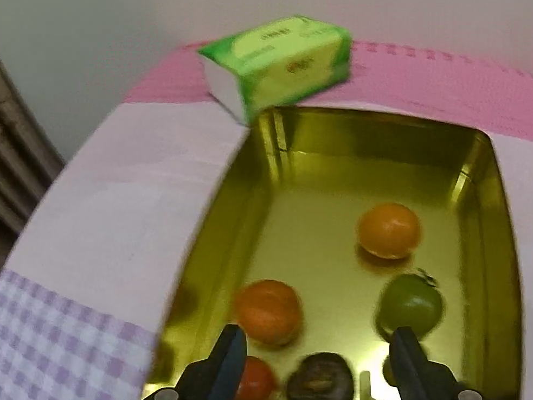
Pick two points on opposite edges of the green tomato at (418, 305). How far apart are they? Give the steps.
True size ≈ 3.5 cm
Opposite edges: (378, 305), (443, 305)
Size in pixels = 443 − 378 = 65 px
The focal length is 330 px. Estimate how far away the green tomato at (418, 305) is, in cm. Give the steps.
Distance from the camera = focal length × true size ÷ size in pixels = 330 × 3.5 ÷ 65 = 17.8 cm
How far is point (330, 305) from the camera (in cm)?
20.1
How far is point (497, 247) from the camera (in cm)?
18.4
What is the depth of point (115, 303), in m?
0.21
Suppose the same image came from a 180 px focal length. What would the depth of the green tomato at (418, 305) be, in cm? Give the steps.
Distance from the camera = focal length × true size ÷ size in pixels = 180 × 3.5 ÷ 65 = 9.7 cm
